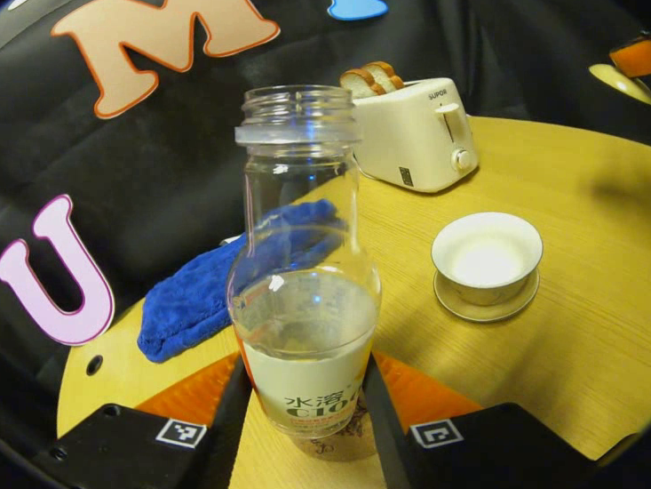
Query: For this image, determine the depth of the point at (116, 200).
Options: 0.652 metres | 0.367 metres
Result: 0.367 metres
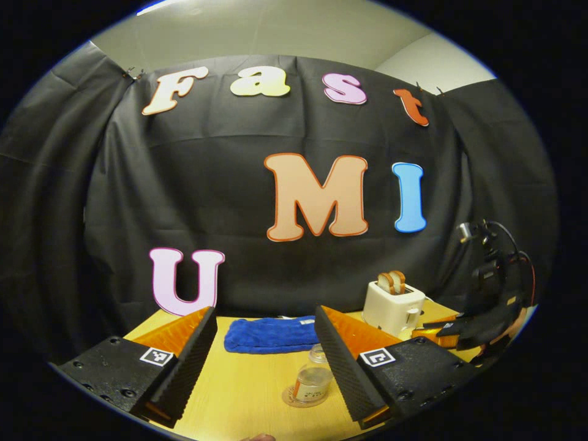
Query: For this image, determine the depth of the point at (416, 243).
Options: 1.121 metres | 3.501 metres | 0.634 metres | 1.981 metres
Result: 0.634 metres
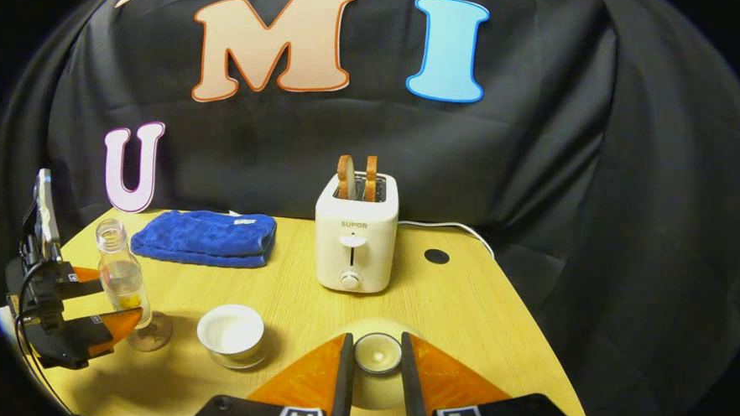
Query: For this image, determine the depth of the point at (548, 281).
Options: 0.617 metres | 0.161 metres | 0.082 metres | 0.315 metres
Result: 0.617 metres
